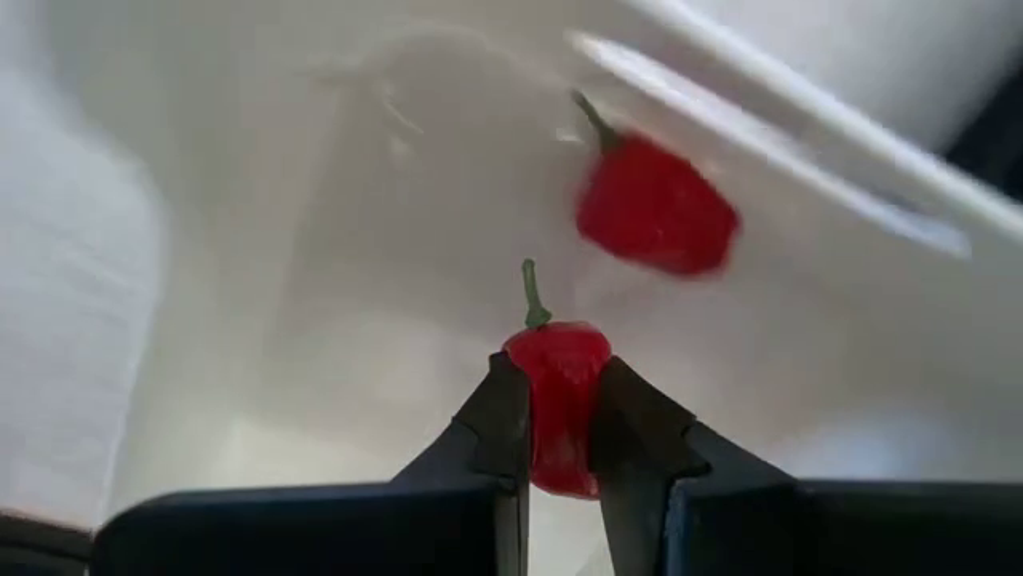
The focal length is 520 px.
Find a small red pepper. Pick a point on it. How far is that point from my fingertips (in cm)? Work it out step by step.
Where the fingertips would meet: at (571, 377), depth: about 10.9 cm
Small red pepper: at (656, 215), depth: about 12.3 cm
Ahead = object depth - fingertip depth = 12.3 - 10.9 = 1.4 cm
Right of the fingertips: about 2.1 cm
Down from the fingertips: about -3.6 cm
Distance = sqrt(ahead^2 + right^2 + down^2) = sqrt(1.4^2 + 2.1^2 + (-3.6)^2) = 4.4 cm
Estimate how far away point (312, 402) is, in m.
0.149
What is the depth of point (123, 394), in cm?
14.7
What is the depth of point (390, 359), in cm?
14.4
